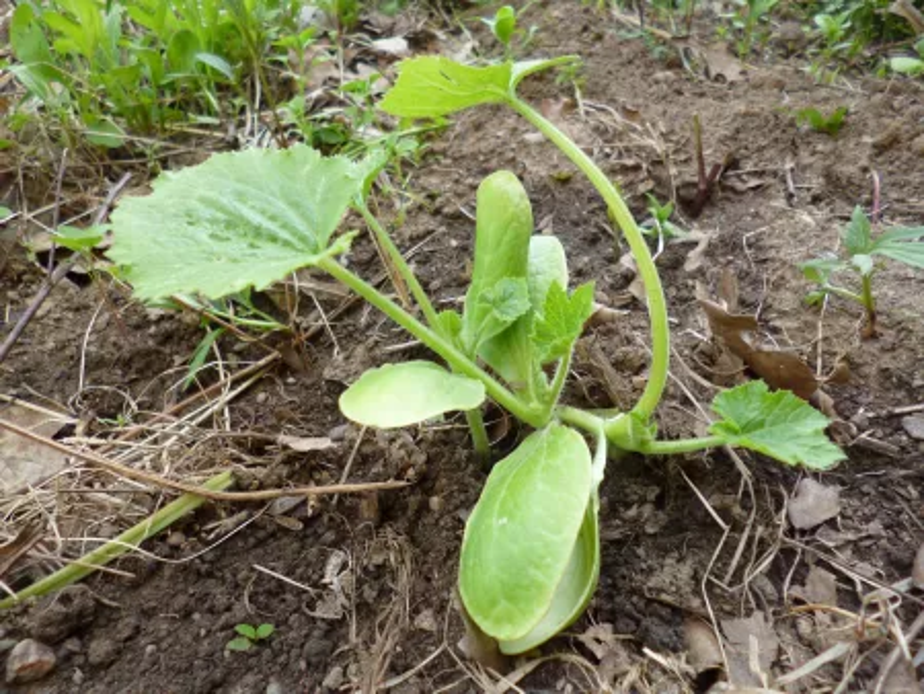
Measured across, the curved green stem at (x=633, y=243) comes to 0.5 cm.
